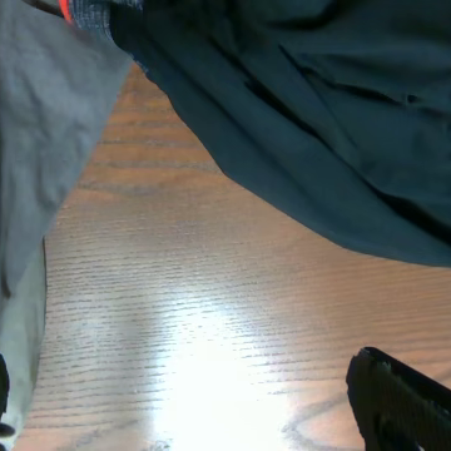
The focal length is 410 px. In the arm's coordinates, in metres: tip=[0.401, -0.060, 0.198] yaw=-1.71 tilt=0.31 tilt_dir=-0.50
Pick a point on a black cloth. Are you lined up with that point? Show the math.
Black cloth: pixel (320, 88)
Spot straight below the gripper: (146, 225)
Gap right in the image: about 0.120 m
Gap up in the image: about 0.099 m
Image right, in the arm's axes = (cos(yaw), sin(yaw)) = (cos(-1.71), sin(-1.71)) = (-0.139, -0.990)
Image up, in the arm's axes = (-sin(yaw), cos(yaw)) = (0.990, -0.139)
Move = gap right * image right + gap up * image up = 0.120 * (-0.139, -0.990) + 0.099 * (0.990, -0.139) = (0.081, -0.133) m
Target = tip + move = (0.401, -0.060) + (0.081, -0.133) = (0.482, -0.193) m
Distance to move = sqrt(0.081^2 + (-0.133)^2) = 0.156 m
Lined up (within 0.02 m)? 0.156 >= 0.02, so no
